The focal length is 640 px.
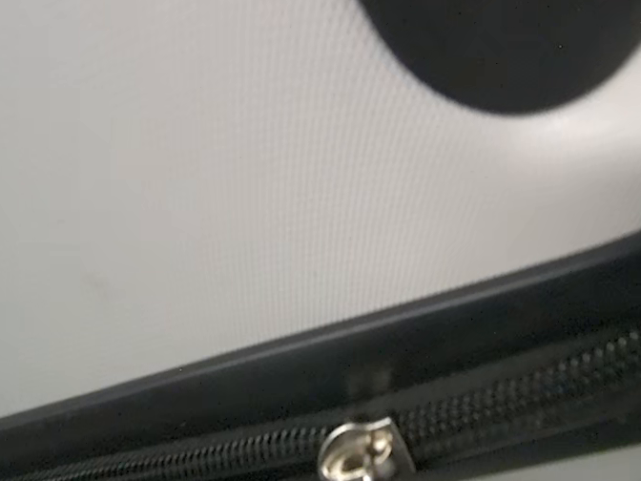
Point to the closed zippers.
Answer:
(611, 362)

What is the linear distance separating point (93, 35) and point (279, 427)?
0.058 m

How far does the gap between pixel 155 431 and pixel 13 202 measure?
0.041m

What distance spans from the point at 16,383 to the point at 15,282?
0.023 meters

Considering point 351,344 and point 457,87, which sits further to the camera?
point 351,344

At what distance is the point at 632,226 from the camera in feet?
0.236

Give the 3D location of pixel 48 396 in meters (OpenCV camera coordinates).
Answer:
(-0.044, 0.023, 0.111)

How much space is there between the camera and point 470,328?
0.270 ft

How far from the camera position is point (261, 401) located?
9.7cm

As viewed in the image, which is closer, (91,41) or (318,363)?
(91,41)

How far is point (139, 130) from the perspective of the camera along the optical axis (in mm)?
74

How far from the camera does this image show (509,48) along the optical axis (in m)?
0.066

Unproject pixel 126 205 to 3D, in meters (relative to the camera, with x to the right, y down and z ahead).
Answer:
(-0.024, -0.004, 0.081)

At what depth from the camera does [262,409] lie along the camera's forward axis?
0.322 feet

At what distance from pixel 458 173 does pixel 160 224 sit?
3.7 centimetres

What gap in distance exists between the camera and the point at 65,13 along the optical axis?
67mm

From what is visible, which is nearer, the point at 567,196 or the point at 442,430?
the point at 567,196

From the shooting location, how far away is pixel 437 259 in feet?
0.257
